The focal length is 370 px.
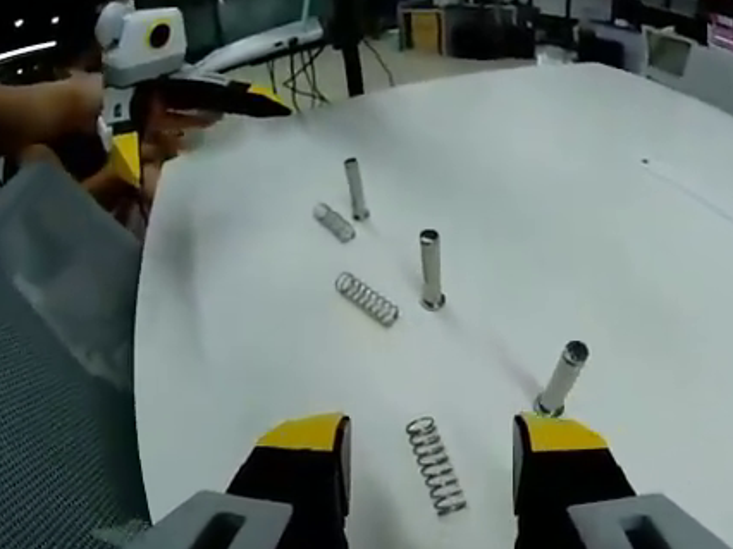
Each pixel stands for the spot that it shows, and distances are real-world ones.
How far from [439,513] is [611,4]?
18.383 feet

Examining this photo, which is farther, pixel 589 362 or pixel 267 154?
pixel 267 154

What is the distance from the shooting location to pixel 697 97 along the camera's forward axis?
62.7 centimetres

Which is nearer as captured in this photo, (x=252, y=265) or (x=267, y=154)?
(x=252, y=265)

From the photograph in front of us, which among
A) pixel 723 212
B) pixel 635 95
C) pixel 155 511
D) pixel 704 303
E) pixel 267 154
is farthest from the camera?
pixel 635 95

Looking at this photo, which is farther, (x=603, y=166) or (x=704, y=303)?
(x=603, y=166)

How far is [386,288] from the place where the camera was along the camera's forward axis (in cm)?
26.2

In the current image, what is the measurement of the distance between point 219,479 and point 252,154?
458 millimetres

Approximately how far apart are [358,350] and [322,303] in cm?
5.1

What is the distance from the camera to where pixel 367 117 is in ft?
1.804

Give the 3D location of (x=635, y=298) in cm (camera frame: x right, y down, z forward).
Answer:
(19.0, 1.9, 20.8)

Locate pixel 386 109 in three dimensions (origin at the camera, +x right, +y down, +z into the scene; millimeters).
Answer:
(27, -278, 571)

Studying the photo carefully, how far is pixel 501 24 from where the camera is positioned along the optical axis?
12.752ft

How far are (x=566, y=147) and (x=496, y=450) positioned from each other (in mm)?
396

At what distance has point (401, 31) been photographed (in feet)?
14.535

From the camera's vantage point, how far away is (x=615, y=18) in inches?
118.70

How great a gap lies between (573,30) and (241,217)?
16.819ft

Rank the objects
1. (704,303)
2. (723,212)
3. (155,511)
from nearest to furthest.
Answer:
(155,511) < (704,303) < (723,212)

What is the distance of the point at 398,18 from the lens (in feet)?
14.532

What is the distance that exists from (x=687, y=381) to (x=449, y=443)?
155mm

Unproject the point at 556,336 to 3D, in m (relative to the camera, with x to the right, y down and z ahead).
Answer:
(0.117, 0.040, 0.203)

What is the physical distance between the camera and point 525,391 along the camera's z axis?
181 millimetres

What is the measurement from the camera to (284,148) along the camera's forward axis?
1.651 ft
